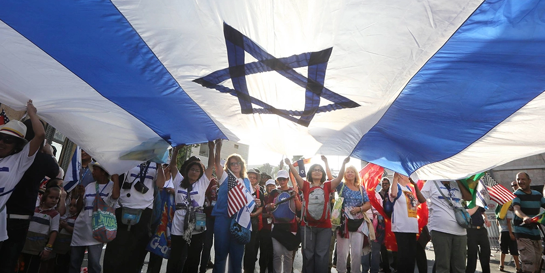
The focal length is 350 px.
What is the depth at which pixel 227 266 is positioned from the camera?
9636mm

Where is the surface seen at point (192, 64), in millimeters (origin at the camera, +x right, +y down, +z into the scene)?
(-601, -549, 2654)

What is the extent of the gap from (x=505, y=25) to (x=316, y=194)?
3676 millimetres

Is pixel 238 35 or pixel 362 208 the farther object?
pixel 362 208

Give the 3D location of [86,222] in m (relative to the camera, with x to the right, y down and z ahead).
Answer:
(-2.46, 1.14, 4.78)

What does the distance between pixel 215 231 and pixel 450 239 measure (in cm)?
328

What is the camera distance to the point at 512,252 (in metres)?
8.27

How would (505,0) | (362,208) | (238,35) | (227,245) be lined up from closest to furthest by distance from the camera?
(505,0) → (238,35) → (227,245) → (362,208)

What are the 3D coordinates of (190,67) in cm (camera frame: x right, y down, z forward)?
(-63, -54, 269)

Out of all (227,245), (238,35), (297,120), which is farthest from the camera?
(227,245)

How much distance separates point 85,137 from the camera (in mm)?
3564

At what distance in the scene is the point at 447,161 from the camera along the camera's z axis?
3.60m

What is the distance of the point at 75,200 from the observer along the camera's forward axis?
5523mm

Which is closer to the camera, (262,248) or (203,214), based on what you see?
(203,214)

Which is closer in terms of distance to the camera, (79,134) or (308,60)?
(308,60)

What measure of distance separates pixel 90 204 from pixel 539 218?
23.2 ft

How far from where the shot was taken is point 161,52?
260cm

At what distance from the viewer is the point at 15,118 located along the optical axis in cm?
1106

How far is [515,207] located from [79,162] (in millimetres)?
7318

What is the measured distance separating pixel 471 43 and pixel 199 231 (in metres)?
4.29

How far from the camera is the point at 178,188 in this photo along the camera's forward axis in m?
5.45

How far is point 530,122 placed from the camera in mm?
2758

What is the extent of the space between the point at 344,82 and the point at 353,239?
4.23 m
